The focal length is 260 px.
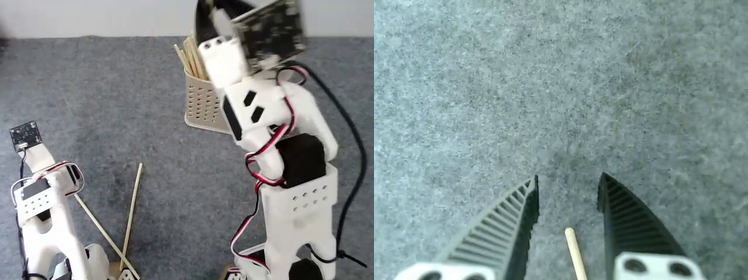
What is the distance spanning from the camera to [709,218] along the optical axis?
0.159 m

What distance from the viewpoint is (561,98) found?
0.164 metres

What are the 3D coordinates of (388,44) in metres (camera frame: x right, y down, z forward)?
(-0.109, -0.062, 0.168)

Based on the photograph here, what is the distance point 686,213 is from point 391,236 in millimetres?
177

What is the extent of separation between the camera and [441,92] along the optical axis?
6.51 inches

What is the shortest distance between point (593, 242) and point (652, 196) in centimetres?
4.5

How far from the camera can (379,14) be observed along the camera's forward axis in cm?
16.9

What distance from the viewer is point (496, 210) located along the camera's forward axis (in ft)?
0.331

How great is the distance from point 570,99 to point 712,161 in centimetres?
9.5

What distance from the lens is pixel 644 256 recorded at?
7.7cm

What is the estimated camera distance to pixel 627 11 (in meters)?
0.169

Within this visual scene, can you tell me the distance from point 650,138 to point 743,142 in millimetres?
57

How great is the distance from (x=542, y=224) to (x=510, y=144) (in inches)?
2.05

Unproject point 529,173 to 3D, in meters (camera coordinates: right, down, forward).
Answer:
(-0.018, 0.020, 0.161)

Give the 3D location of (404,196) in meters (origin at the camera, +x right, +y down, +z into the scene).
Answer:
(-0.094, 0.034, 0.160)

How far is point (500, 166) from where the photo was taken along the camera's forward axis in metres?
0.161

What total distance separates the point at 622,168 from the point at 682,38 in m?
0.092

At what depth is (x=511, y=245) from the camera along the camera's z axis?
0.084 metres
